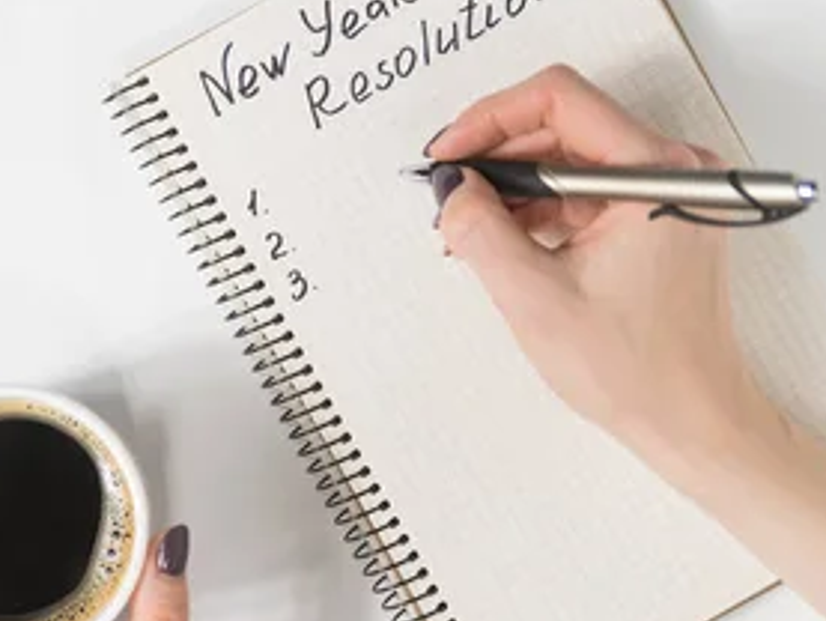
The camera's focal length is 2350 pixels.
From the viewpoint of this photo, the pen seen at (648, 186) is 60 centimetres away.
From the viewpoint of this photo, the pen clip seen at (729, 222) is 61 centimetres away.
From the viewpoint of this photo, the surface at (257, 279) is 70 centimetres away.
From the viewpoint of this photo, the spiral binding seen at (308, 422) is 70 centimetres away.
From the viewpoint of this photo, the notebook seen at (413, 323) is 70 centimetres away.
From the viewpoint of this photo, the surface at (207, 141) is 71 centimetres away.
